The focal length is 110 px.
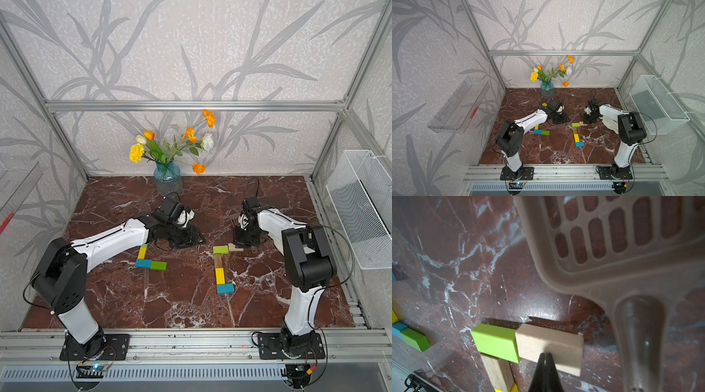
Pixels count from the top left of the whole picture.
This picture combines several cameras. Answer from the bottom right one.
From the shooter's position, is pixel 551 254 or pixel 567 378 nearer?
pixel 551 254

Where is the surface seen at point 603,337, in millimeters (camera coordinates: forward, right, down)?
(88, 47, 32)

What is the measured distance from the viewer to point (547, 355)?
0.295ft

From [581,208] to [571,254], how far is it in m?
0.02

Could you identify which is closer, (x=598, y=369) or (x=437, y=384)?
(x=598, y=369)

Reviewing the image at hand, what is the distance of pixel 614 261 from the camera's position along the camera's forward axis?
2.54 inches

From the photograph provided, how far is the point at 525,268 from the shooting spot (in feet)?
0.30

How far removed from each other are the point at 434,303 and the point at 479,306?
9.6 centimetres

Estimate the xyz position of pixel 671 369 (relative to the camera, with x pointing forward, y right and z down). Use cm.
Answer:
(7.8, 9.0, 4.9)

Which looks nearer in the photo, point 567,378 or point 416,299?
point 567,378

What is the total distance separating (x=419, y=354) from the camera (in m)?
0.29

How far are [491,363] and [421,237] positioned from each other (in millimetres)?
158

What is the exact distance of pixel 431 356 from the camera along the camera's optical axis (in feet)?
0.85

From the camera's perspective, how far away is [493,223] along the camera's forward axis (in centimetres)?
8.7

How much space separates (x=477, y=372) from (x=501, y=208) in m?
0.24

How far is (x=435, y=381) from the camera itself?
325mm

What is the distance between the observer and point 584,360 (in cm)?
10.2
